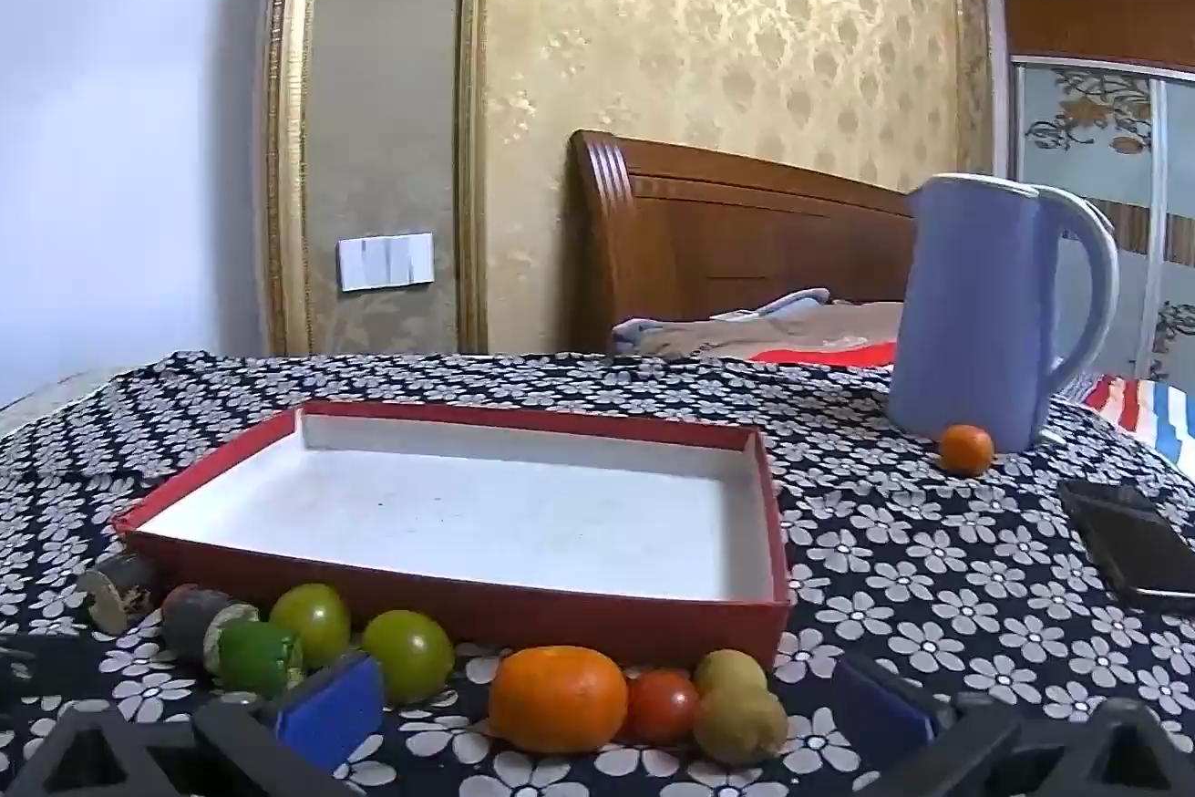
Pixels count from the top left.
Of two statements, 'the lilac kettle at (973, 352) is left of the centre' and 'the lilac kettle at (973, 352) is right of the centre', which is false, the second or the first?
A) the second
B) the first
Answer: B
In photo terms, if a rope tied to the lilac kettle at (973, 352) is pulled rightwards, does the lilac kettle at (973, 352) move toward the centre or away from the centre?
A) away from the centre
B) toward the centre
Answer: A
